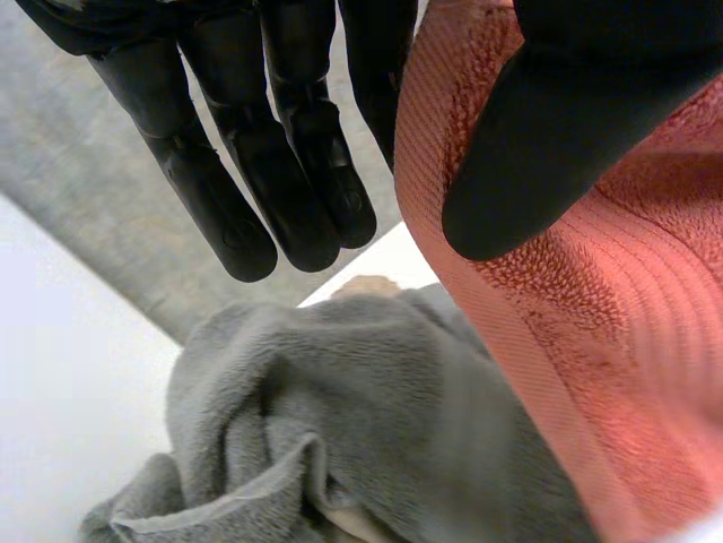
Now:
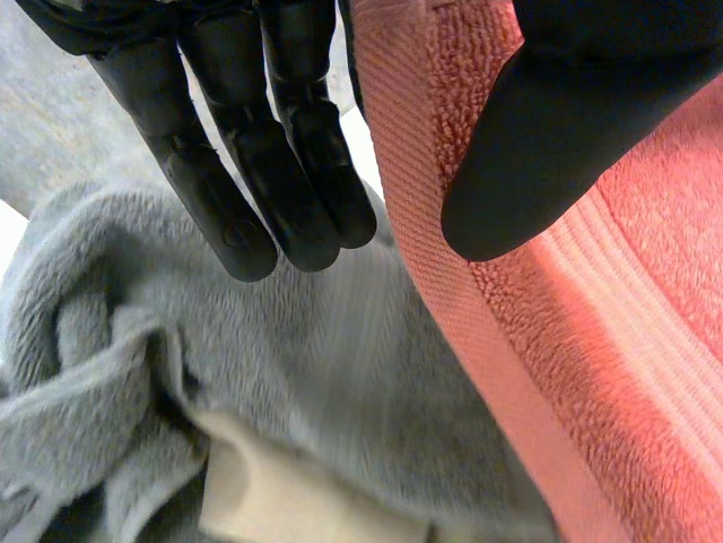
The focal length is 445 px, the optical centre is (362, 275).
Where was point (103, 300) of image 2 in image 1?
[258, 412]
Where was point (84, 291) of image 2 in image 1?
[247, 406]
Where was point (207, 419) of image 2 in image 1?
[340, 514]
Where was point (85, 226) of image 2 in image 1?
[255, 356]
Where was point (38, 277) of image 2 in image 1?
[218, 397]
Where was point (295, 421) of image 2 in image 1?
[426, 522]
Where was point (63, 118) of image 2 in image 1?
[173, 229]
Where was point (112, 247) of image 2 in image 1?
[271, 370]
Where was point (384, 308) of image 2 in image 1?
[493, 416]
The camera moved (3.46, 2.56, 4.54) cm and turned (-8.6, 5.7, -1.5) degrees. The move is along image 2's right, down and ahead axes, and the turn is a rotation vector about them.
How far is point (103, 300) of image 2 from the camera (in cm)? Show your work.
In image 1: (258, 412)
Lens distortion: small
Corrected for the turn = (258, 412) rotated by (8.6, -5.7, 1.5) degrees = (212, 341)
Disparity in x = 212 - 103 = 109 px
Pixels from centre = 212 - 362 = -150 px
Depth = (focal length * move right - pixels from centre * move ahead) / disparity = (445 * 3.46 - (-150) * 4.54) / 109 = (1539.7 - (-681)) / 109 = 2220.7 / 109 = 20.4 cm
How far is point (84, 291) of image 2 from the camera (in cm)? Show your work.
In image 1: (247, 406)
Lens distortion: small
Corrected for the turn = (247, 406) rotated by (8.6, -5.7, 1.5) degrees = (200, 335)
Disparity in x = 200 - 84 = 116 px
Pixels from centre = 200 - 362 = -162 px
Depth = (focal length * move right - pixels from centre * move ahead) / disparity = (445 * 3.46 - (-162) * 4.54) / 116 = (1539.7 - (-735.48)) / 116 = 2275.18 / 116 = 19.6 cm
